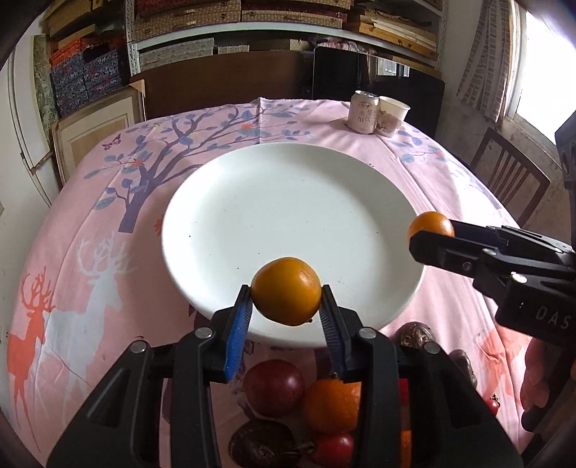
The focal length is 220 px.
Operator: Could you check if the spot at <282, 168> is closer to the camera than 20 inches? Answer in JSON.
Robot: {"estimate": true}
Operator: which one closer to camera, the spot at <198, 135> or the spot at <175, 109>? Answer in JSON.
Robot: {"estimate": "spot at <198, 135>"}
Operator: How far from the camera would you say the spot at <439, 216> is (inches)? Answer in JSON.
Robot: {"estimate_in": 4.9}
Operator: Compute the depth of the spot at <422, 186> in camera coordinates. Answer in inches. Answer in JSON.
Robot: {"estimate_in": 12.0}
Operator: In this picture, how far from the camera is the spot at <117, 330> (inches)? Answer in JSON.
Robot: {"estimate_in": 5.6}
Operator: Camera distance of the spot at <458, 146> (inches)? Answer in JSON.
Robot: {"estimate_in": 42.4}
Operator: What is the Euclidean distance between the spot at <439, 216> and the spot at <175, 109> (inches)? Answer in JSON.
Robot: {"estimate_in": 47.0}
